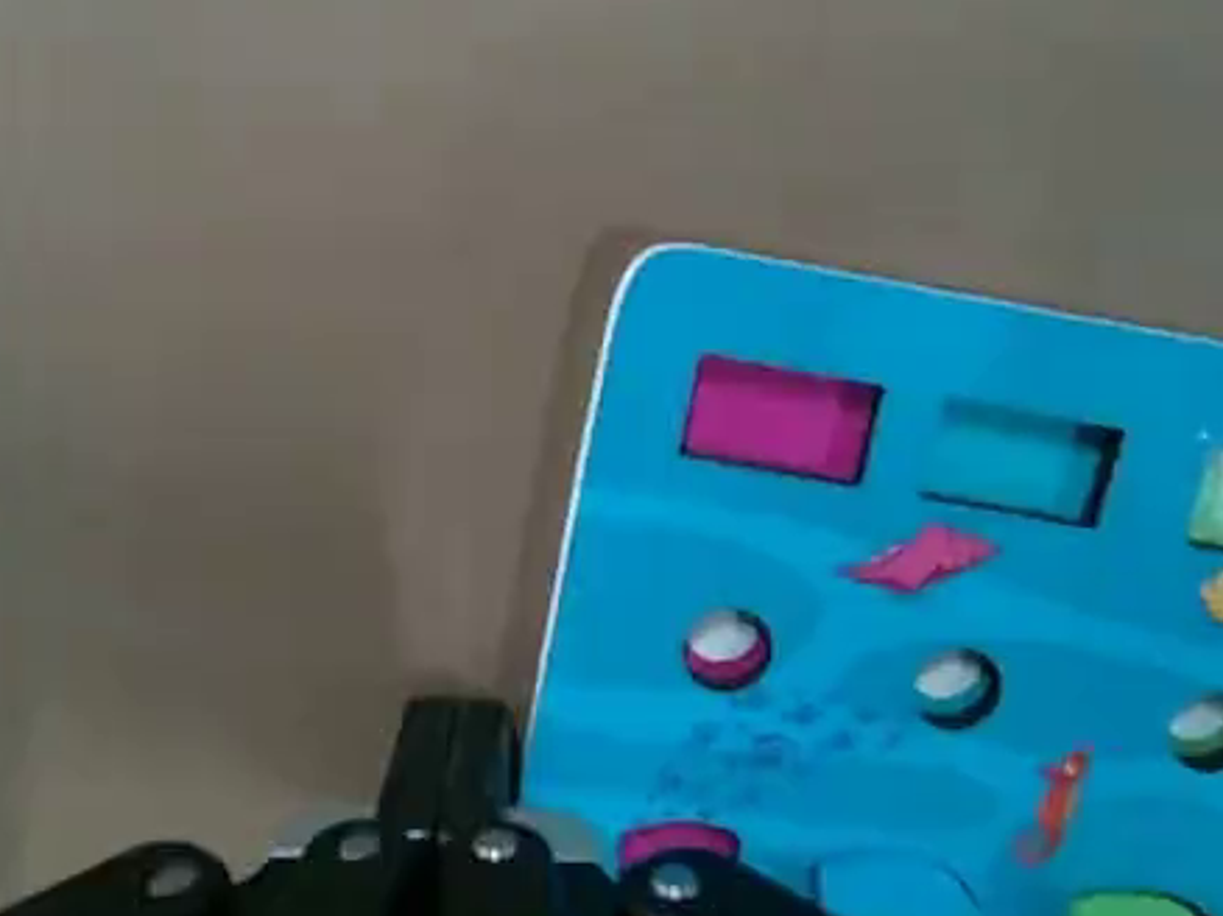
Operator: To head to the blue board @ (1112, 624), should the pink rectangular block @ (777, 420) move down or up in the image?
Robot: Down
Operator: Toward which side of the frame must the pink rectangular block @ (777, 420) be moved to get to the blue board @ (1112, 624)? Say left or right.
Robot: Right
Operator: Is the pink rectangular block @ (777, 420) slimmer than 3 cm?
Robot: Yep
